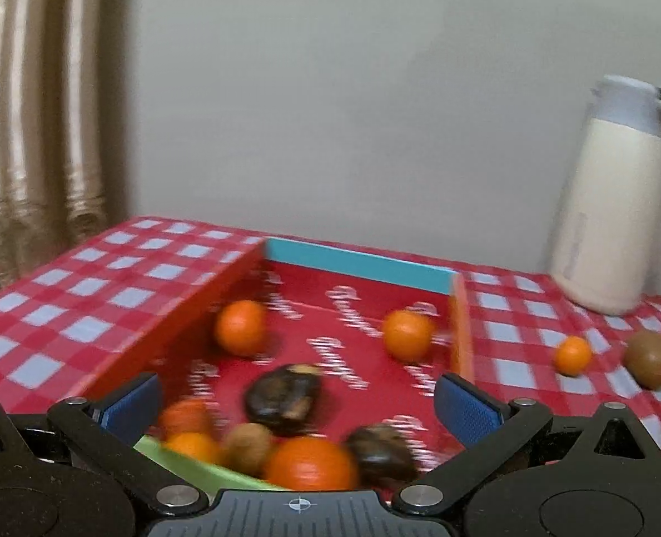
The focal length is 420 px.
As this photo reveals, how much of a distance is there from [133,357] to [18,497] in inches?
5.86

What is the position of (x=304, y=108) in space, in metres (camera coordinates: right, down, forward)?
(-0.031, -0.208, 0.512)

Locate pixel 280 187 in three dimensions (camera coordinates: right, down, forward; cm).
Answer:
(-6.7, -11.1, 55.7)

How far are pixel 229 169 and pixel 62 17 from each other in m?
0.362

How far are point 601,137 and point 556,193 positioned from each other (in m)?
0.133

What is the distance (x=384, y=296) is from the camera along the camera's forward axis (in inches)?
13.24

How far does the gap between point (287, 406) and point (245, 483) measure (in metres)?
0.082

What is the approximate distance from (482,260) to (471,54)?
0.270 metres

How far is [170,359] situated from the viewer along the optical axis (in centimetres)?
22.3

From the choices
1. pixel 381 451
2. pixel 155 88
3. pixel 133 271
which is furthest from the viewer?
pixel 155 88

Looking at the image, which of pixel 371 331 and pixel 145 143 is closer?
pixel 371 331

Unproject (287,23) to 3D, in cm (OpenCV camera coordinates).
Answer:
(-5.0, -32.1, 47.3)

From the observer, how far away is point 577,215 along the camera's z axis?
1.297ft

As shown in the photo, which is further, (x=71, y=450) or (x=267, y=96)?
(x=267, y=96)

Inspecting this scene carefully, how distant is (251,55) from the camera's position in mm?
498

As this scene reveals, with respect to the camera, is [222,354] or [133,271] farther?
[133,271]

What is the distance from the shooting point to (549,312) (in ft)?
1.272

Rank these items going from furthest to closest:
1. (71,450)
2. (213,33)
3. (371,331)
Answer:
(213,33) → (371,331) → (71,450)

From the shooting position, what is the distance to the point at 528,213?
0.500 meters

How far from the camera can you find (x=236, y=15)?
47.9 cm

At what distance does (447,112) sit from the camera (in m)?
0.479

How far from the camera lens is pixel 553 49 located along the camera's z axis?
0.418m

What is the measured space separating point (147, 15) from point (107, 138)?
0.691ft
